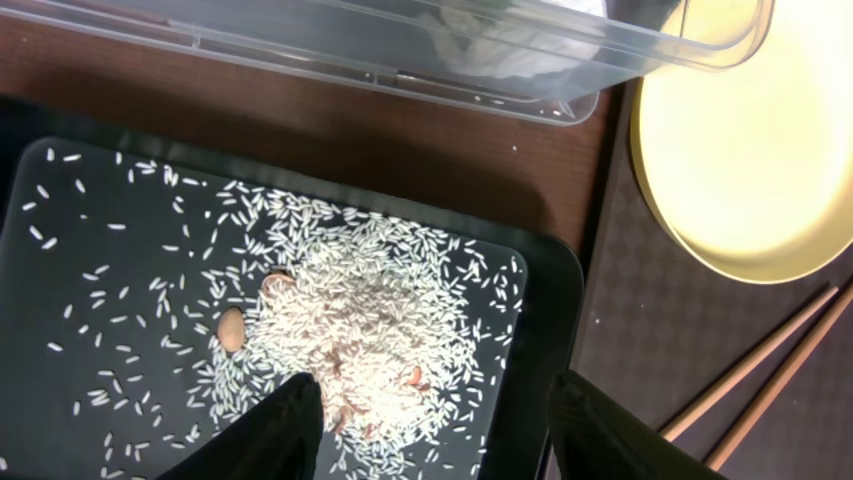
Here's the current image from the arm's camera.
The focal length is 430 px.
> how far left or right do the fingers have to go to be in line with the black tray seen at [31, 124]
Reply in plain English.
The side offset from the fingertips to the black tray seen at [31, 124] works out to 16.5 cm left.
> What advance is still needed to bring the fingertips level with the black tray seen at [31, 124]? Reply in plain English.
Only counting the approach direction, the black tray seen at [31, 124] is forward of the fingertip plane by 10.9 cm.
